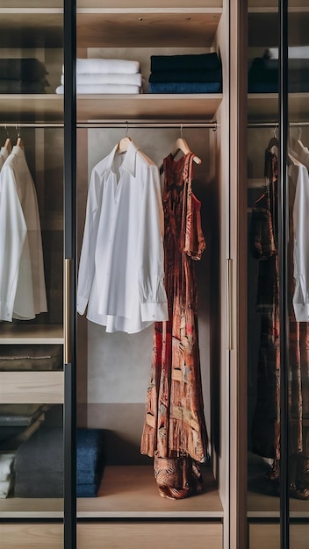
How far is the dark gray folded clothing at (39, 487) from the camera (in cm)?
204.7
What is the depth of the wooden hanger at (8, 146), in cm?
203.5
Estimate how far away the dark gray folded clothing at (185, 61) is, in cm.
241.8
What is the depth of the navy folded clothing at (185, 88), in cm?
240.8
